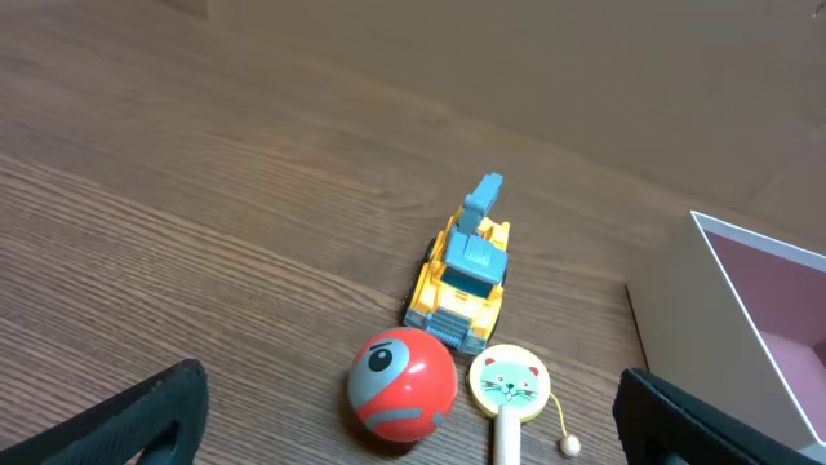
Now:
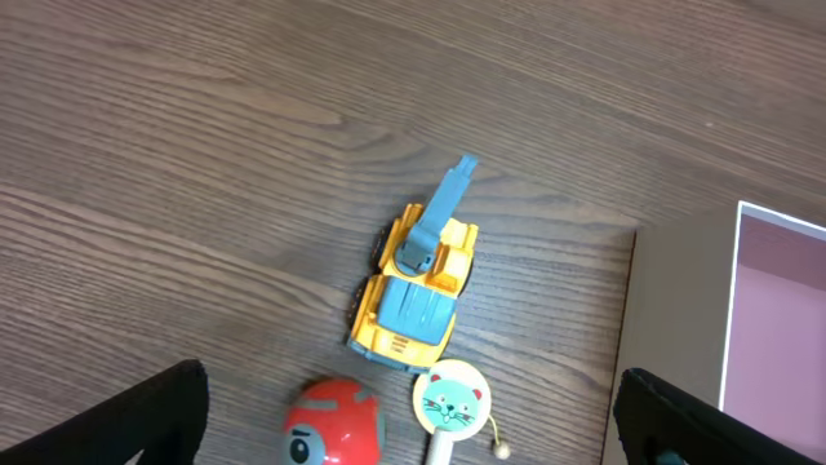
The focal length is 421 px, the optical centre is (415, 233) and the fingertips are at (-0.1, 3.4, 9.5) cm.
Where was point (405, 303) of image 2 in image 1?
[468, 246]
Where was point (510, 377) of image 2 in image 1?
[558, 383]
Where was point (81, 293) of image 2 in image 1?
[150, 269]
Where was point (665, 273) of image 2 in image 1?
[661, 290]
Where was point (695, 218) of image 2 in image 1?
[667, 243]
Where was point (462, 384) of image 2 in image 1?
[517, 363]
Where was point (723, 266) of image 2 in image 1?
[709, 267]
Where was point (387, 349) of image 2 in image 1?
[451, 301]
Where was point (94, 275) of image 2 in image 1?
[166, 258]
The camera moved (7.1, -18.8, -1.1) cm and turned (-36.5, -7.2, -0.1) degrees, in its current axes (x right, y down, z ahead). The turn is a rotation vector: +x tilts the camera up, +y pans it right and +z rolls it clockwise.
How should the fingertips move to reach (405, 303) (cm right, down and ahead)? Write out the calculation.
In image 1: (468, 246)
Lens distortion: small
Without the rotation = (468, 246) rotated by (36.5, 7.2, 0.1) degrees = (543, -63)
Disparity in y = -63 - 303 = -366 px
Pixels from centre = -63 - 233 = -296 px
Depth = (focal length · move down - pixels from centre · move ahead) / disparity = (421 · (-18.8) - (-296) · (-1.1)) / (-366) = (-7914.8 - 325.6) / (-366) = -8240.4 / (-366) = 22.5 cm
Right of the camera = (x - centre x) · depth / focal length = (405 - 415) · 22.5 / 421 = -0.5 cm
Down from the camera = (y - centre y) · depth / focal length = (303 - 233) · 22.5 / 421 = 3.7 cm
From the fingertips = (right, down, depth) - fingertips = (-0.5, 3.7, 22.5) - (-0.1, 3.4, 9.5) = (-0.4, 0.3, 13.0) cm
If I closed now, would that point be between the fingertips? no
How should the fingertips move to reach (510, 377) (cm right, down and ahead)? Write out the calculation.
In image 1: (558, 383)
Lens distortion: small
Without the rotation = (558, 383) rotated by (36.5, 7.2, 0.1) degrees = (618, 106)
Disparity in y = 106 - 377 = -271 px
Pixels from centre = 106 - 233 = -127 px
Depth = (focal length · move down - pixels from centre · move ahead) / disparity = (421 · (-18.8) - (-127) · (-1.1)) / (-271) = (-7914.8 - 139.7) / (-271) = -8054.5 / (-271) = 29.7 cm
Right of the camera = (x - centre x) · depth / focal length = (510 - 415) · 29.7 / 421 = 6.7 cm
Down from the camera = (y - centre y) · depth / focal length = (377 - 233) · 29.7 / 421 = 10.2 cm
From the fingertips = (right, down, depth) - fingertips = (6.7, 10.2, 29.7) - (-0.1, 3.4, 9.5) = (6.8, 6.8, 20.2) cm
If I closed now, would that point be between the fingertips? no
